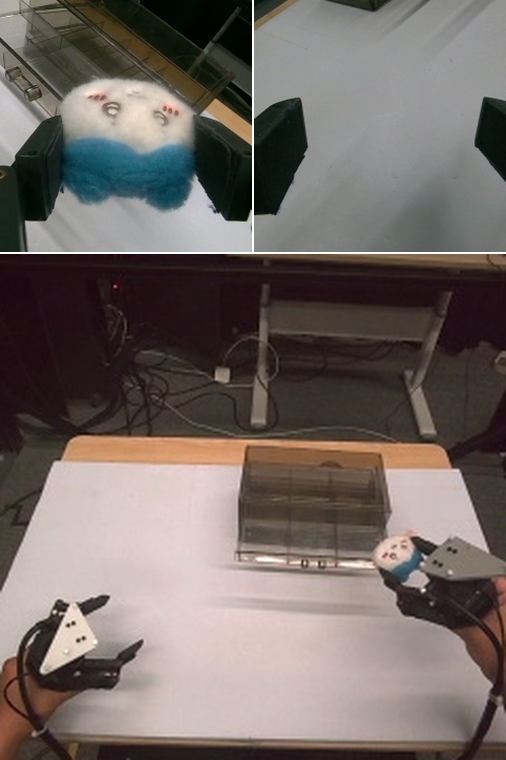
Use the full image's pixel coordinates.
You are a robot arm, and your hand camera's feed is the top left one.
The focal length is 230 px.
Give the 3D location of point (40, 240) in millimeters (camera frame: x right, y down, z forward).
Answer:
(-72, 96, 186)

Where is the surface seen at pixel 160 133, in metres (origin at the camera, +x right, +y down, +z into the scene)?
(0.012, 0.003, 0.079)

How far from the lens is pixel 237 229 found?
0.276 m

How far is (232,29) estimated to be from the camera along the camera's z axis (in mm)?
1463

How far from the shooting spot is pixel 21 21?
258mm

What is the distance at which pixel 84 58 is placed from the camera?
8.93 inches

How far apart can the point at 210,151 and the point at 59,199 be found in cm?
17.1

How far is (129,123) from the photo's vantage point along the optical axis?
77mm

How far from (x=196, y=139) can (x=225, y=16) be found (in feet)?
5.265

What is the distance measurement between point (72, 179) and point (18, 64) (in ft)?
0.467

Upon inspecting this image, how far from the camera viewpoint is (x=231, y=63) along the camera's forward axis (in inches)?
61.85

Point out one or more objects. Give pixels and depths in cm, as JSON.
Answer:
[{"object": "toy", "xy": [127, 142], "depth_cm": 7.4}]

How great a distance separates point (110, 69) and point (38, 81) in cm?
7.7

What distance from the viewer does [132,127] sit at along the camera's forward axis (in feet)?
0.249

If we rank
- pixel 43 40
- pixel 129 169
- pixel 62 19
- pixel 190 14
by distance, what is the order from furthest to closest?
pixel 190 14 > pixel 62 19 > pixel 43 40 > pixel 129 169

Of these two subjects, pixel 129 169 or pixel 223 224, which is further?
pixel 223 224

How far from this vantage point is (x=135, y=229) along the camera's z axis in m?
0.225

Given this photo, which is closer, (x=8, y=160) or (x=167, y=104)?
(x=167, y=104)
